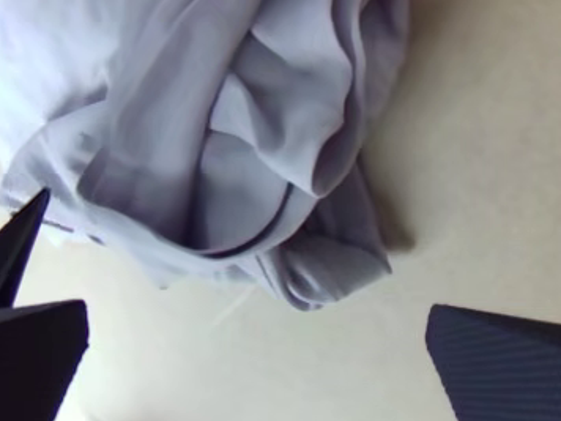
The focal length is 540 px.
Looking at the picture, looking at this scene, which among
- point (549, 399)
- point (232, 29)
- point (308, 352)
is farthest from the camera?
point (308, 352)

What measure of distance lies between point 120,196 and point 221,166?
1.92 inches

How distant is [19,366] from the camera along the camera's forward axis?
77 mm

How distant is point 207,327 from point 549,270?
0.209 metres

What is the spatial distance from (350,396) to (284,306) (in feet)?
0.200

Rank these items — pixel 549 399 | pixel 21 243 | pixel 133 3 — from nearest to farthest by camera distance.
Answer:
1. pixel 549 399
2. pixel 133 3
3. pixel 21 243

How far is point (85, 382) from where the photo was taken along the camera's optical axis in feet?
1.636

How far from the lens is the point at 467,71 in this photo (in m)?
0.178

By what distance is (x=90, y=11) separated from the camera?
22.1 centimetres

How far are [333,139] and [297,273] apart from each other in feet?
0.203

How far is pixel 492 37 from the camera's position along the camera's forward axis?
0.167 m

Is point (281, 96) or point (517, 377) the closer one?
point (517, 377)

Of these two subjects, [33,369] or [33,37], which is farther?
[33,37]

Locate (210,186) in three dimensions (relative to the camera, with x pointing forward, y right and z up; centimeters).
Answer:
(20.3, -2.6, 0.9)

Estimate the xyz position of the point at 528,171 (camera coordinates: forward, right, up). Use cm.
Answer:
(17.8, 8.8, 1.3)

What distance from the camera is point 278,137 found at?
17.9cm

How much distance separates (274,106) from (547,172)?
98mm

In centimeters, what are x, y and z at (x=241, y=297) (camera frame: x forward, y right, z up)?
(29.6, -2.1, -4.8)

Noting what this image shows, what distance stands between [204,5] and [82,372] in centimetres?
42.8

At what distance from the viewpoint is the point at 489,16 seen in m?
0.165

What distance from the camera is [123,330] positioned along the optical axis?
1.313ft

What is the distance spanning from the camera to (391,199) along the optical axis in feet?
0.712
